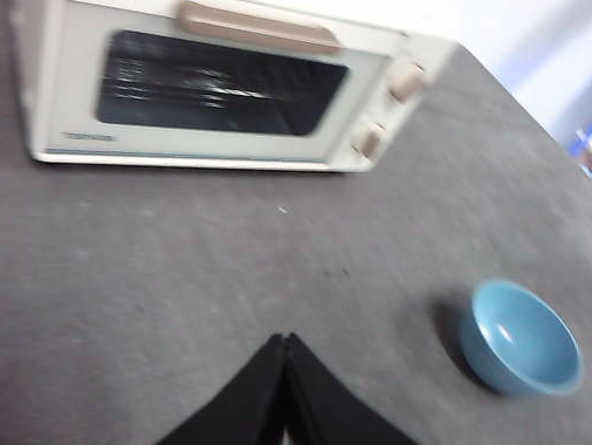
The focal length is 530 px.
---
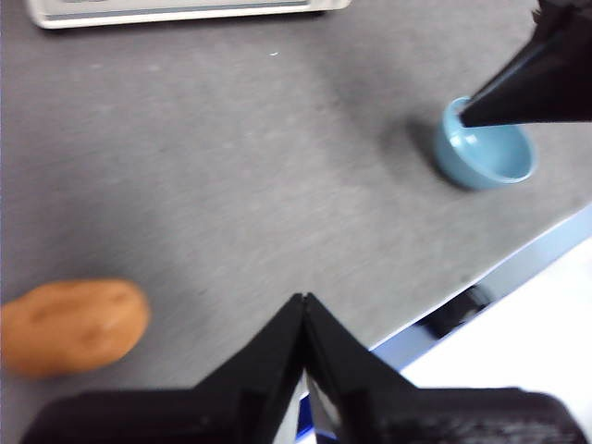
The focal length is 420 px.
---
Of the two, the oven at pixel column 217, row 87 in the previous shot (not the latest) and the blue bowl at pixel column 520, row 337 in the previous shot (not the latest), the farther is the blue bowl.
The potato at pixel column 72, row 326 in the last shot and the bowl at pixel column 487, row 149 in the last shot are 0.486 m apart.
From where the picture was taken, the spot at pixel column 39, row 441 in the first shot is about 0.327 m away.
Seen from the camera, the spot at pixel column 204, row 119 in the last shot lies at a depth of 0.430 m.
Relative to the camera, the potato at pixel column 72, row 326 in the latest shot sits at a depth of 0.273 m.
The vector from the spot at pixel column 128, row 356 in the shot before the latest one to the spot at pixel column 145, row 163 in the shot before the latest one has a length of 0.186 m.
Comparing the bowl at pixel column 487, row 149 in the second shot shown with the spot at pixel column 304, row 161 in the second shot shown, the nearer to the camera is the spot at pixel column 304, row 161 in the second shot shown.
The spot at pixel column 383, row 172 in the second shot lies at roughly 0.476 m from the camera.
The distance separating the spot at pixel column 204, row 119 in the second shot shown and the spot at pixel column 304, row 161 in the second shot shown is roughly 0.110 m.
